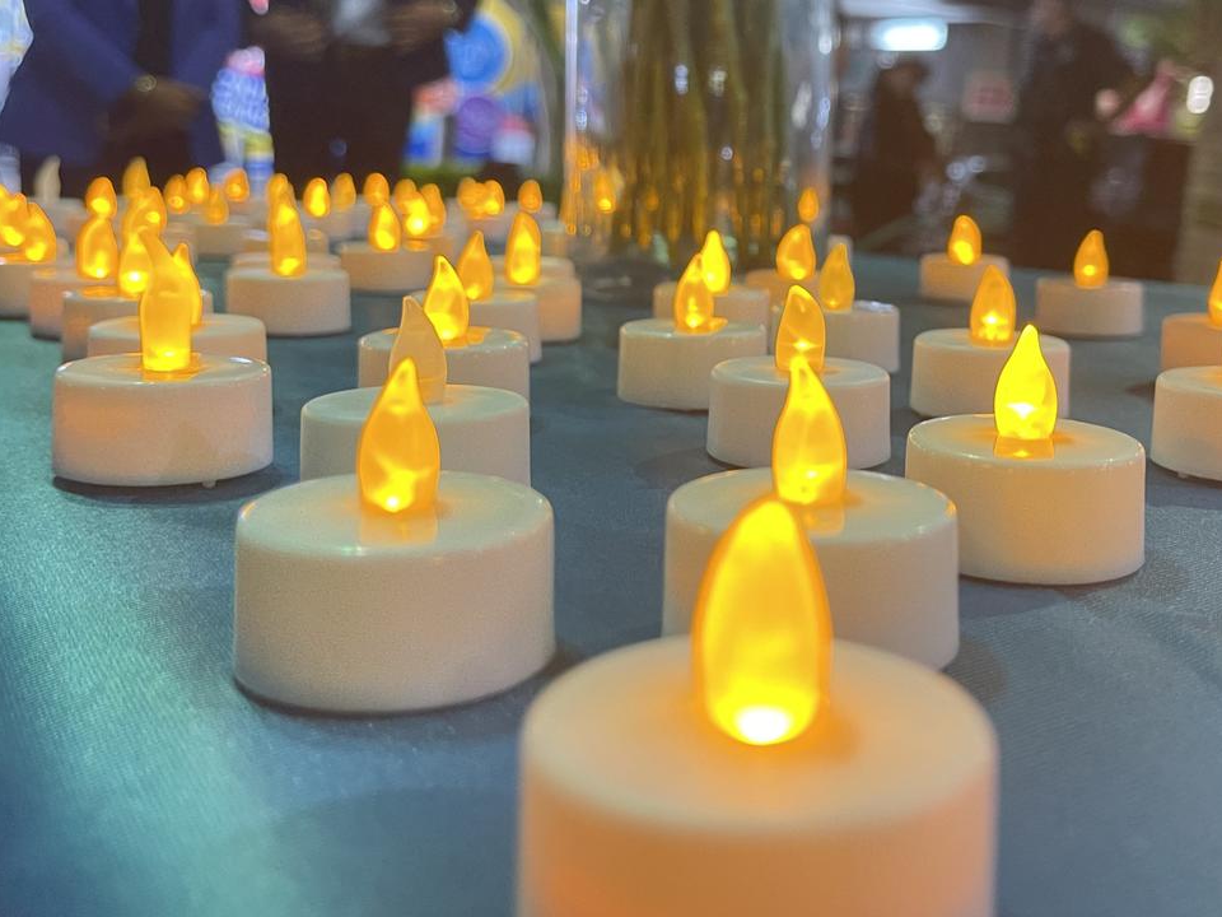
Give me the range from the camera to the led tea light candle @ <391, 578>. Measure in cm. I'd say 23 centimeters.
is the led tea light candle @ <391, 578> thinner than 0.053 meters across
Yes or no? yes
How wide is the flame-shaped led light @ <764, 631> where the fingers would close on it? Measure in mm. Around 13 millimeters across.
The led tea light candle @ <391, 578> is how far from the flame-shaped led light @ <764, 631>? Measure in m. Best guess: 0.04 meters.
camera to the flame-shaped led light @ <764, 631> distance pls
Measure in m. 0.20 meters.
